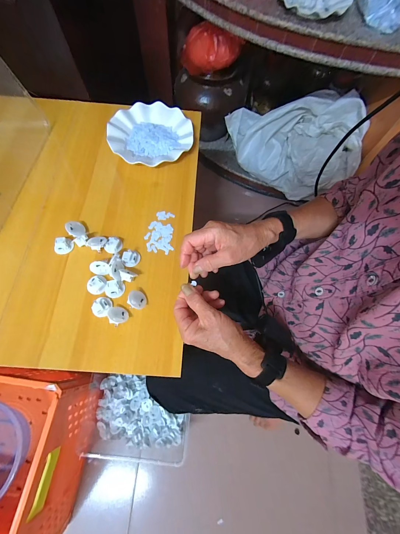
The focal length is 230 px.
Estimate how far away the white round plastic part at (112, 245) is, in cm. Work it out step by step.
Edges: (104, 246), (122, 245)
Physical size ≈ 3.4 cm
Apparent size = √((122 - 104)² + (246 - 245)²) = 18 px
Distance from the camera = focal length × physical size / apparent size = 230 × 3.4 / 18 = 43.4 cm
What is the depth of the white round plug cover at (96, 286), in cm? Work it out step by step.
Edges: (86, 285), (106, 285)
Physical size ≈ 3.4 cm
Apparent size = 106 - 86 = 20 px
Distance from the camera = focal length × physical size / apparent size = 230 × 3.4 / 20 = 39.1 cm
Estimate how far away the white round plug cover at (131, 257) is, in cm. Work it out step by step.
Edges: (121, 258), (140, 258)
Physical size ≈ 3.5 cm
Apparent size = 140 - 121 = 19 px
Distance from the camera = focal length × physical size / apparent size = 230 × 3.5 / 19 = 42.4 cm
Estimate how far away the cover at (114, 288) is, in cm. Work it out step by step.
Edges: (104, 289), (125, 289)
Physical size ≈ 3.5 cm
Apparent size = 125 - 104 = 21 px
Distance from the camera = focal length × physical size / apparent size = 230 × 3.5 / 21 = 38.3 cm
